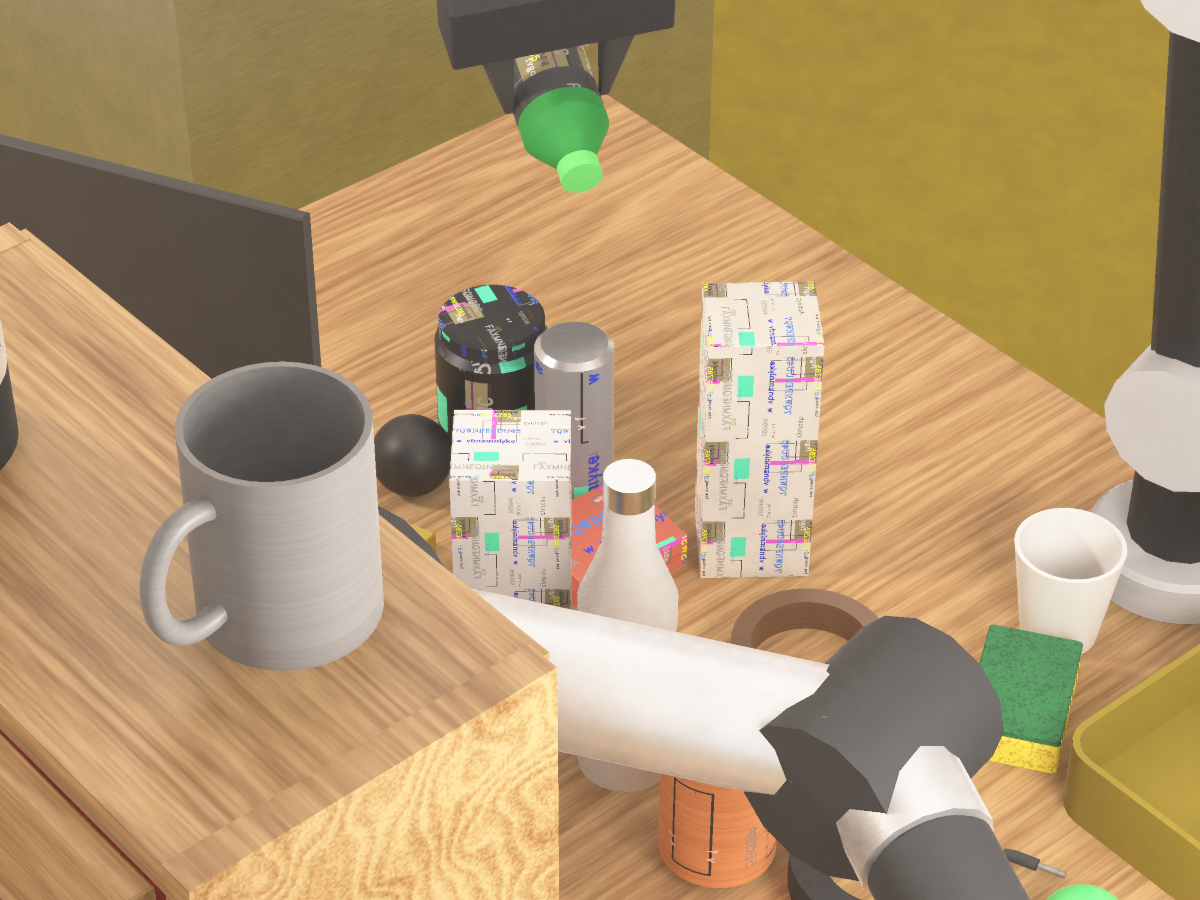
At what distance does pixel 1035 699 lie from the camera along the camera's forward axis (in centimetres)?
178.8

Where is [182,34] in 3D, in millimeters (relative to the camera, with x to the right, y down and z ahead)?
(-374, -372, 2565)

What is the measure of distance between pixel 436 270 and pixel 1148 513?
0.601 metres

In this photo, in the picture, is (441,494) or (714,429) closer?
(714,429)

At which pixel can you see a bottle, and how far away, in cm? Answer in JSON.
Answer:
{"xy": [561, 114], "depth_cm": 200.4}

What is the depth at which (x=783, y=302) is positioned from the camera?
1824mm

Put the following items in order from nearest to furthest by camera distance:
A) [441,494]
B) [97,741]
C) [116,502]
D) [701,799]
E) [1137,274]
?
[97,741]
[116,502]
[701,799]
[441,494]
[1137,274]

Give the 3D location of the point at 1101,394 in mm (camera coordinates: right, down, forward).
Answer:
(533, -59, 3047)

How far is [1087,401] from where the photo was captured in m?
3.038

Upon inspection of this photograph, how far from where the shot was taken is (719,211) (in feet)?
7.350

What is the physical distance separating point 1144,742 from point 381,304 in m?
0.680

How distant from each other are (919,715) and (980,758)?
5.6 cm

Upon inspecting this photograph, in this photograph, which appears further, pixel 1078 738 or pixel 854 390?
pixel 854 390

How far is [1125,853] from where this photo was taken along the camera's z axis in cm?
172.2

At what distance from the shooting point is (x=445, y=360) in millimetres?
1948

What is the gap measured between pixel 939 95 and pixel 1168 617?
1.701 m

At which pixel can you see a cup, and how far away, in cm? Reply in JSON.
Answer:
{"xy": [1067, 572], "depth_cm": 187.9}

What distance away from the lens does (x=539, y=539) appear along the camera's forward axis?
170.5cm

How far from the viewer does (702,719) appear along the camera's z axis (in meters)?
1.438
